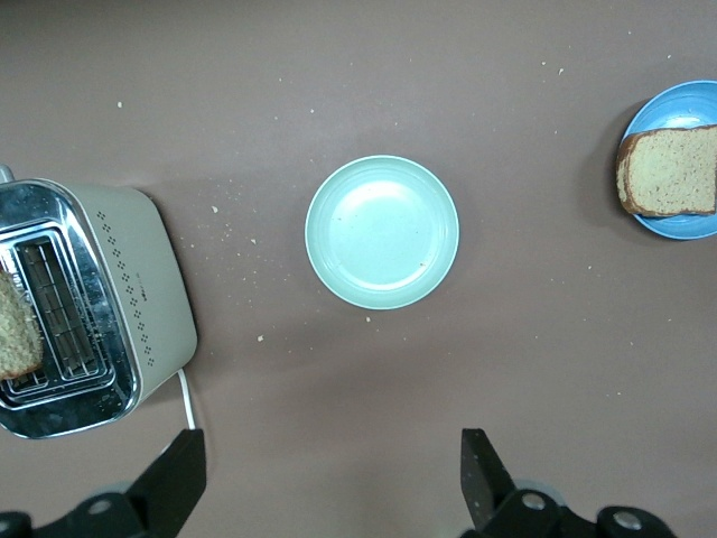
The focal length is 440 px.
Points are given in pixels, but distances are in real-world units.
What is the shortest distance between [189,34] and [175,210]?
222 millimetres

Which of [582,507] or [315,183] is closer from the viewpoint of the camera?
[315,183]

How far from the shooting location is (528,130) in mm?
565

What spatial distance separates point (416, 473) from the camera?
633 mm

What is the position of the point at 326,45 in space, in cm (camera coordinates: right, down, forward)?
(-4.5, -28.9, 54.7)

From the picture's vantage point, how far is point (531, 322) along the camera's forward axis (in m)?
0.602

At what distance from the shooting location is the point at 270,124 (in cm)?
56.0

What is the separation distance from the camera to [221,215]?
57.6 centimetres

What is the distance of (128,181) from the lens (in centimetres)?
56.9

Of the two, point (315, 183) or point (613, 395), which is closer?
point (315, 183)

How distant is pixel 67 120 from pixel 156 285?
26.1cm

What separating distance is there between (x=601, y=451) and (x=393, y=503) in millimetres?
314

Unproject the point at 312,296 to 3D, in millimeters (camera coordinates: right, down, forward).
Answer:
(-68, 31, 593)

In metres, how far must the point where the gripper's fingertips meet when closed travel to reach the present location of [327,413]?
0.475

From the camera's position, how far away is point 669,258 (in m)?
0.591

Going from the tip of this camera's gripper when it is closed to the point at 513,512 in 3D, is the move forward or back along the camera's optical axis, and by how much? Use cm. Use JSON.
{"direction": "back", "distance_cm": 6.4}

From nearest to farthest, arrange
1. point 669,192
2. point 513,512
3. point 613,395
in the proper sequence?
point 513,512 < point 669,192 < point 613,395

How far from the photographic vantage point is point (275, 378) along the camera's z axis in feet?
1.999

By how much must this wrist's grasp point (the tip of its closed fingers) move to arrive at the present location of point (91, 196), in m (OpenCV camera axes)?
(-0.260, -0.139, 0.266)

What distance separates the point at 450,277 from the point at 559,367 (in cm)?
20.4

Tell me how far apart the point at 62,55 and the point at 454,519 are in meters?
0.832

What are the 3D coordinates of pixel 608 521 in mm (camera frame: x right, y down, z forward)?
(55, 55, 95)

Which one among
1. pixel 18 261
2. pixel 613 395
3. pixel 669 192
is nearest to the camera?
pixel 18 261

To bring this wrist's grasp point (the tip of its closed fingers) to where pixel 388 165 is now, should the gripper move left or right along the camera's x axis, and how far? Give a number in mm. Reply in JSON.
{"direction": "right", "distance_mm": 44}

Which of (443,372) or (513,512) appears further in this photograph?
(443,372)

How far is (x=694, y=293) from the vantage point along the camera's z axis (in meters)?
0.598

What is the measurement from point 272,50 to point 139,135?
20.4 cm
